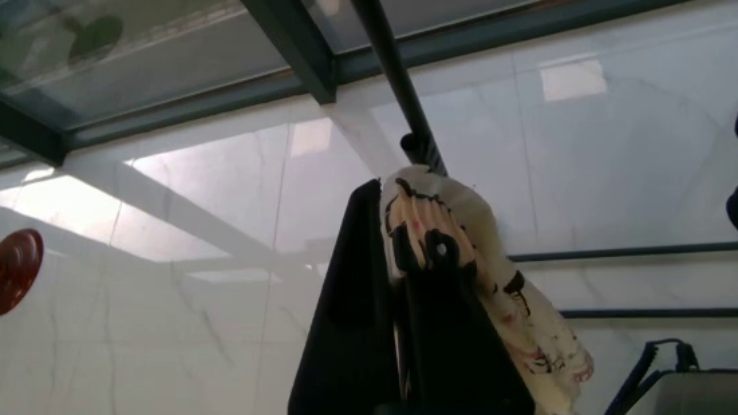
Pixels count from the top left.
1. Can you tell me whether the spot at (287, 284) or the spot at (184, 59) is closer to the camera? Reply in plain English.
That's the spot at (287, 284).
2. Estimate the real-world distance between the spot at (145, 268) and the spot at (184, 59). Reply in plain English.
~0.74 meters
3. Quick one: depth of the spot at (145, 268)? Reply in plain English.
1.46 meters, roughly.
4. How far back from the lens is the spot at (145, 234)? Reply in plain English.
Roughly 1.52 meters from the viewpoint.
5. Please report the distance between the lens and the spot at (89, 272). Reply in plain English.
I'd estimate 1.55 meters.
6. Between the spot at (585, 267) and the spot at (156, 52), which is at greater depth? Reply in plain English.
It's the spot at (156, 52).
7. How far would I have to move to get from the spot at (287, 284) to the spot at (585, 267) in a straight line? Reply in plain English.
Around 0.77 meters, point to point.
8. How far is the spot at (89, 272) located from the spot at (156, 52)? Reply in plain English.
approx 0.84 meters
